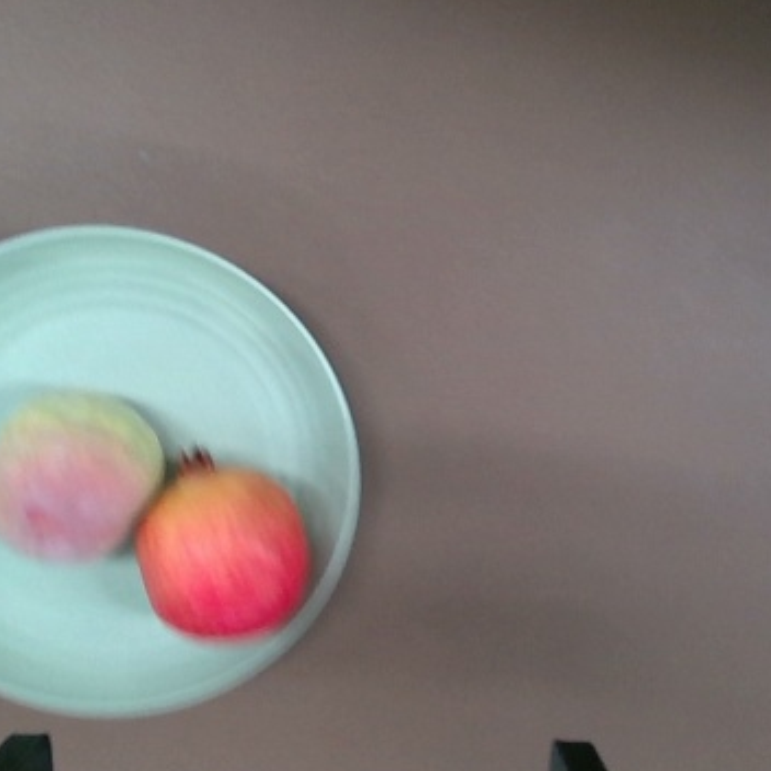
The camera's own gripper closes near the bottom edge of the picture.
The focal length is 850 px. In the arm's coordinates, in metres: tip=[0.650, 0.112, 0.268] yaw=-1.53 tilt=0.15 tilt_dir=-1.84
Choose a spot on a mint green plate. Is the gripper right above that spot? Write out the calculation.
Mint green plate: at (132, 314)
Where the gripper would land: (265, 513)
Error right in the picture ~ -0.058 m
Error up in the picture ~ 0.083 m
Picture right, in the arm's axes = (cos(yaw), sin(yaw)) = (cos(-1.53), sin(-1.53)) = (0.041, -0.999)
Picture up, in the arm's axes = (-sin(yaw), cos(yaw)) = (0.999, 0.041)
Move = error right * picture right + error up * picture up = -0.058 * (0.041, -0.999) + 0.083 * (0.999, 0.041) = (0.081, 0.061) m
Target = tip + move = (0.650, 0.112) + (0.081, 0.061) = (0.731, 0.173) m
Distance to move = sqrt(0.081**2 + 0.061**2) = 0.101 m
Lined up (within 0.02 m)? 0.101 >= 0.02, so no
